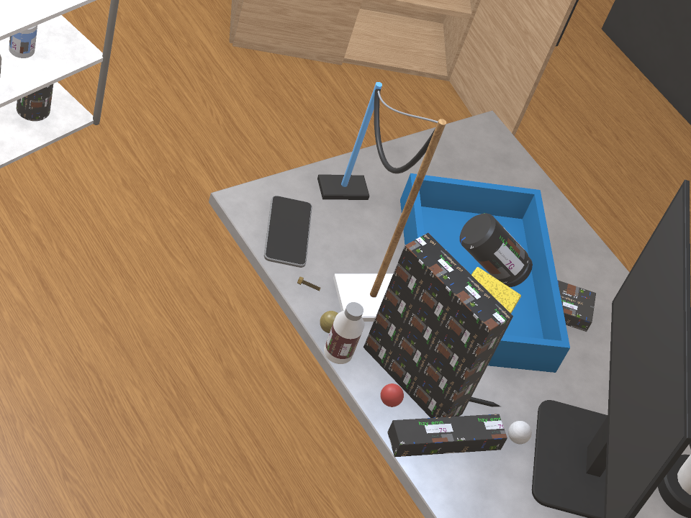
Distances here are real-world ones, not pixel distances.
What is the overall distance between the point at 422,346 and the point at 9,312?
3.860ft

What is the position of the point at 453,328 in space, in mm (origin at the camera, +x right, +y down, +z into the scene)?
(174, 112, 2378)

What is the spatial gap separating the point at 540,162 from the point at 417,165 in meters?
1.133

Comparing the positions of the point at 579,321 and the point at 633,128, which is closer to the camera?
the point at 579,321

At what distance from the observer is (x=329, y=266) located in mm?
2693

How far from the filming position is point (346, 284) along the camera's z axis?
8.710ft

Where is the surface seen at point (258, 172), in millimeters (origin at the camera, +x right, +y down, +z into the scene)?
(-219, -218, 3711)

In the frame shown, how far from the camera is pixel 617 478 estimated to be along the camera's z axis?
2.297 metres

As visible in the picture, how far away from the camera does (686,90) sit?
4.212 metres

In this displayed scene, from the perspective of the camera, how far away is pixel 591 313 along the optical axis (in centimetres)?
273.1

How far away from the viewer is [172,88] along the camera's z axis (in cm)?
383.2

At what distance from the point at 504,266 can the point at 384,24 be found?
1.648m

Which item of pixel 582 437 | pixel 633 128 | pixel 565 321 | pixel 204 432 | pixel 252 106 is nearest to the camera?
pixel 582 437

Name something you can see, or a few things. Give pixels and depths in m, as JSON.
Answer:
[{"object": "box", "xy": [576, 306], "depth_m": 2.734}]

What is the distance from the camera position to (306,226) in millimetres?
2732

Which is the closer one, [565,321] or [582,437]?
[582,437]

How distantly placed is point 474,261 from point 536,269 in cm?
11.7

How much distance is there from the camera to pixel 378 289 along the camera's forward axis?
2.636 metres
